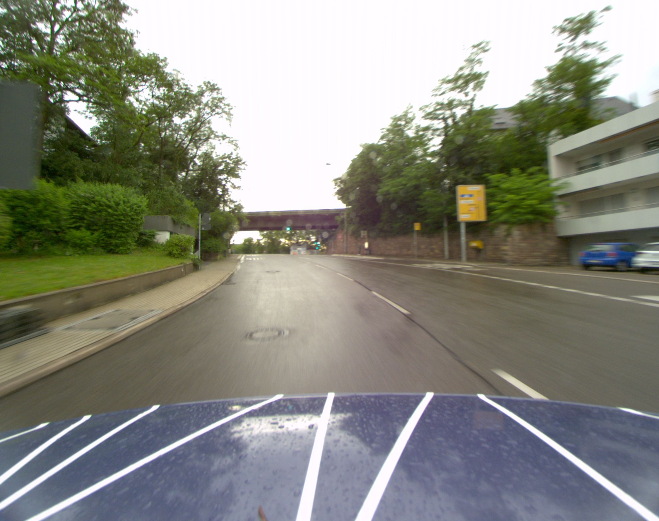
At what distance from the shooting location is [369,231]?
4159cm

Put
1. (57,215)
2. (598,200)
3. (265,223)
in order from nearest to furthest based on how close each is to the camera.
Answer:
(57,215)
(598,200)
(265,223)

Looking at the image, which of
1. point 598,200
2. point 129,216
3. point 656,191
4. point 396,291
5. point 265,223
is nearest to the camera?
point 396,291

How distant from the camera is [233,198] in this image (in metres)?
38.6

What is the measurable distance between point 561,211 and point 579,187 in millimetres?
1909

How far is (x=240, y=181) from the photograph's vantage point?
142 feet

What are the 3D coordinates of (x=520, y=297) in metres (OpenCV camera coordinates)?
(12.29, 2.35, 18.87)

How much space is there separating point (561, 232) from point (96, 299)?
24615 millimetres

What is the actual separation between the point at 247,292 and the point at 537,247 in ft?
61.9

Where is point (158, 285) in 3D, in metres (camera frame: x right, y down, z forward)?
(-6.17, 0.87, 10.65)

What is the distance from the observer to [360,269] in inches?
718

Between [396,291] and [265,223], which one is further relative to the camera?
[265,223]

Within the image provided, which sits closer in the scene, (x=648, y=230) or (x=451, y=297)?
(x=451, y=297)

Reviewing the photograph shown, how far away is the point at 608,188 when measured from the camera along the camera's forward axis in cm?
1771

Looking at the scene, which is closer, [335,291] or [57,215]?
[335,291]

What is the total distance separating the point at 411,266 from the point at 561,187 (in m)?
11.1

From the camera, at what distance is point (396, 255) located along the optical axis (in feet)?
110

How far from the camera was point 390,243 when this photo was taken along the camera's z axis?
114 feet

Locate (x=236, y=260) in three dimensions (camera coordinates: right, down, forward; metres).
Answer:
(-9.04, -0.06, 28.46)

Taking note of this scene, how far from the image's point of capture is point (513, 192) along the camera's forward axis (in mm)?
19367

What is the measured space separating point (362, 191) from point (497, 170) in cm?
1575

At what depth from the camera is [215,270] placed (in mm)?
17676

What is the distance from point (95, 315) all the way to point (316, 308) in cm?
517
